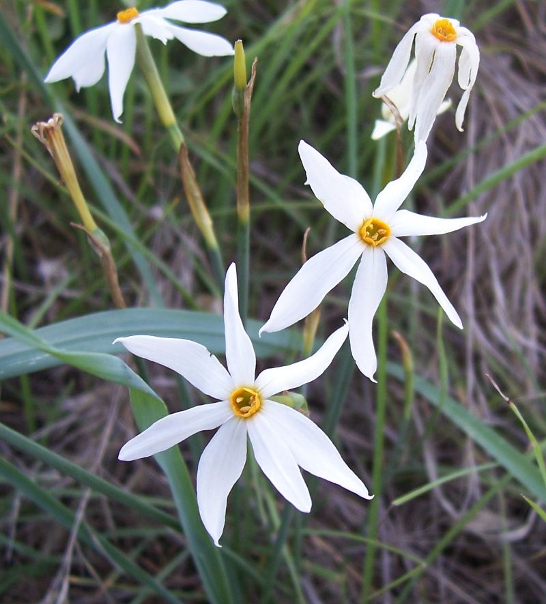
1. Is it more than 310 mm from the camera to the flower stalk at (242, 167)?
No
2. Can you tell how far the slender green stem at (377, 450) is from the camera? Report lengths in mm. A rough figure will do.
149
3. How far is pixel (374, 260) from where the picture was taken? Report lengths in mm. A rough figure will do.
120
4. What depth would a depth sensor at the camera report for the white petal at (366, 308)? Report lengths in mm. A rough figure will do.
119
5. Farther one, pixel (303, 453) or pixel (3, 517)?
pixel (3, 517)
